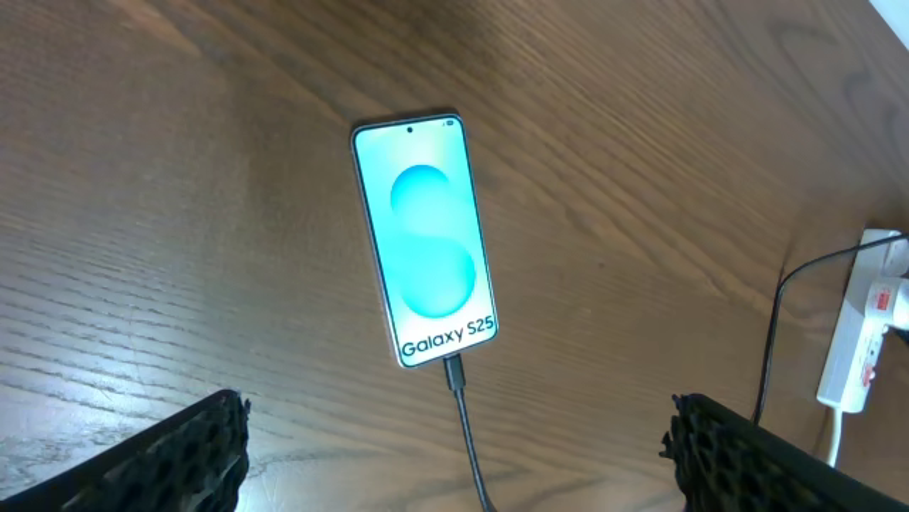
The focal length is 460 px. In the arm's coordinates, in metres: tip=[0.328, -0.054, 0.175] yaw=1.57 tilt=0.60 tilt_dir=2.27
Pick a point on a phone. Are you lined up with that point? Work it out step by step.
Phone: at (412, 158)
Where the gripper would land if it went straight down: (304, 291)
Offset right in the image ~ 0.060 m
Offset up in the image ~ 0.076 m
Image right, in the arm's axes = (cos(yaw), sin(yaw)) = (cos(1.57), sin(1.57)) = (0.001, 1.000)
Image up, in the arm's axes = (-sin(yaw), cos(yaw)) = (-1.000, 0.001)
Move = offset right * image right + offset up * image up = 0.060 * (0.001, 1.000) + 0.076 * (-1.000, 0.001) = (-0.076, 0.060) m
Target = tip + move = (0.328, -0.054) + (-0.076, 0.060) = (0.252, 0.006) m
Length of the move = sqrt((-0.076)**2 + 0.060**2) = 0.097 m
Lined up (within 0.02 m)? 0.097 >= 0.02, so no
